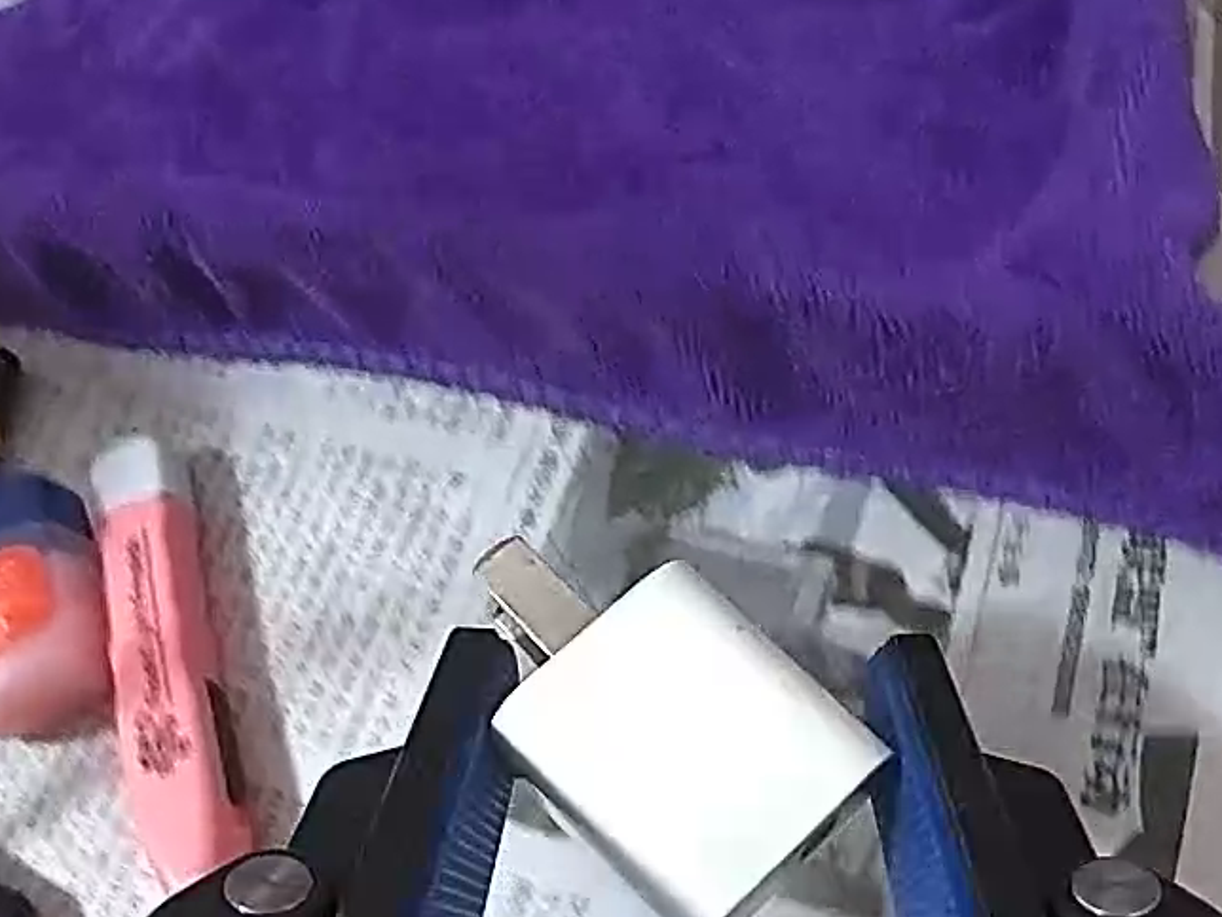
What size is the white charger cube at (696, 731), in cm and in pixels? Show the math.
Real size ~ 2.5 cm
Opposite edges: (589, 842), (777, 648)
Size in pixels = sqrt((777 - 589)**2 + (842 - 648)**2) = 270 px
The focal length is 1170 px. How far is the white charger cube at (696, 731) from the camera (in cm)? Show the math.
Depth = focal length * real size / size in pixels = 1170 * 2.5 / 270 = 10.8 cm
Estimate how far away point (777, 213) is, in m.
0.188
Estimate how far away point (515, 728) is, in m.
0.103
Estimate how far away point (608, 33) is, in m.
0.218
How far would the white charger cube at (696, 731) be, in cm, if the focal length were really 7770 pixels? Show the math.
Depth = focal length * real size / size in pixels = 7770 * 2.5 / 270 = 71.9 cm
